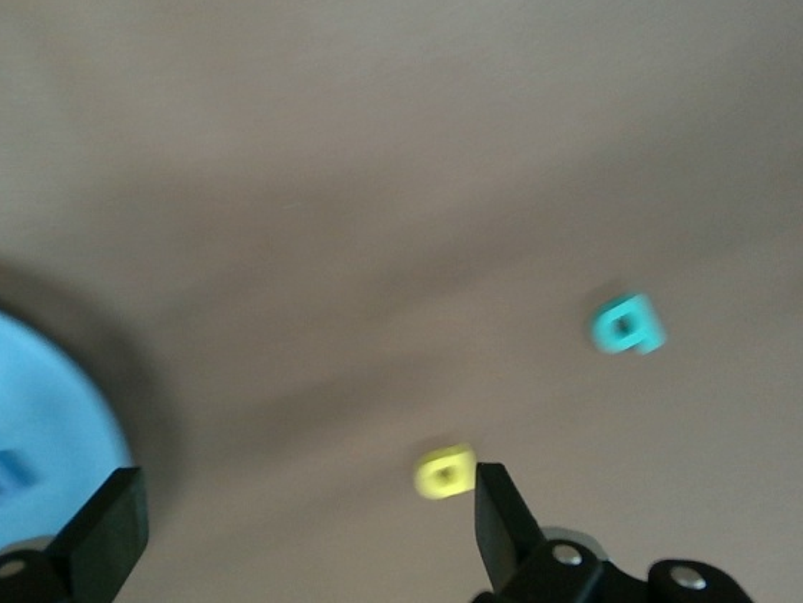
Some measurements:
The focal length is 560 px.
Relative to the gripper in the camera image, which side does the blue letter leave unoccupied, right or left?
left
To slide the blue plate seen at (5, 438) toward the centre of the photo, which side of it should you push on, left or right?
left
